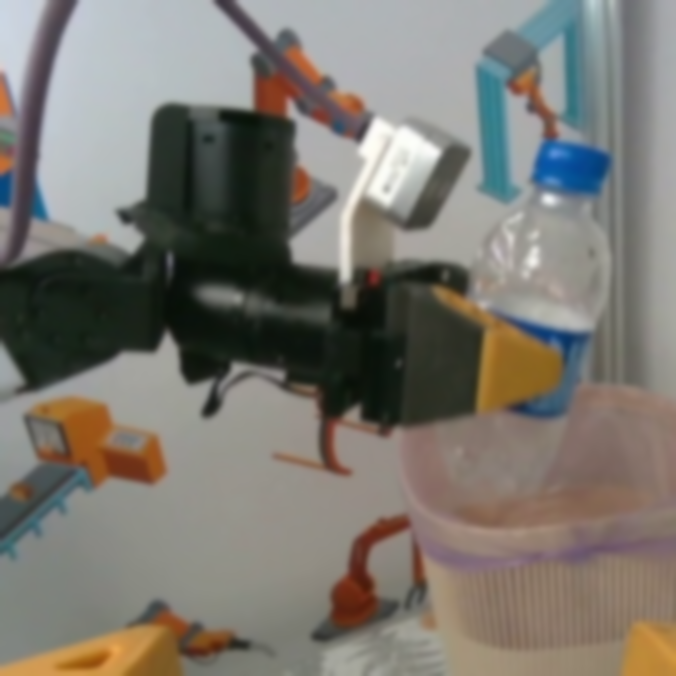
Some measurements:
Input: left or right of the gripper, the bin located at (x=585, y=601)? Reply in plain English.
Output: The bin located at (x=585, y=601)? right.
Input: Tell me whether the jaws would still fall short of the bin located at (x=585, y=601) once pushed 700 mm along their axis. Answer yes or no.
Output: No.
